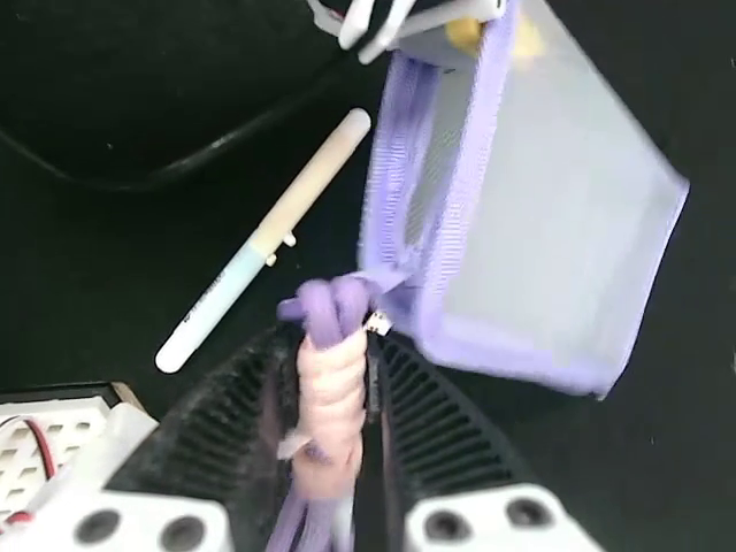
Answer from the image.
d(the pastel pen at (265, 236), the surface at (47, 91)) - 10 cm.
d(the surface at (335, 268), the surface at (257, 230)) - 4 cm.
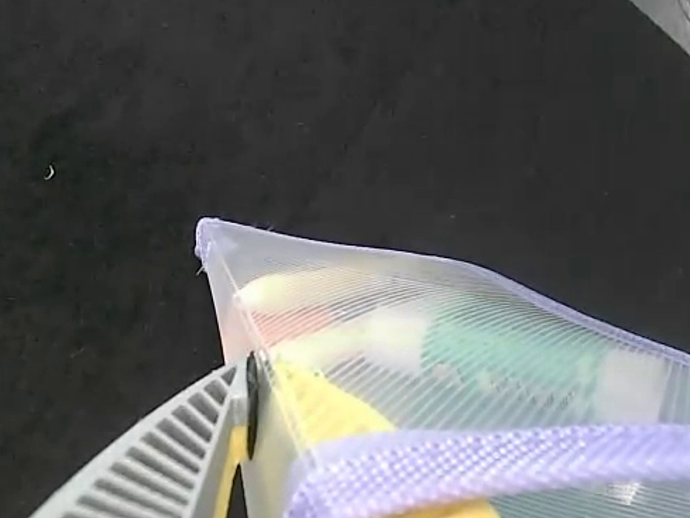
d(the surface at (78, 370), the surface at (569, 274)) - 23 cm.
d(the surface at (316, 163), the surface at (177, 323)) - 10 cm.
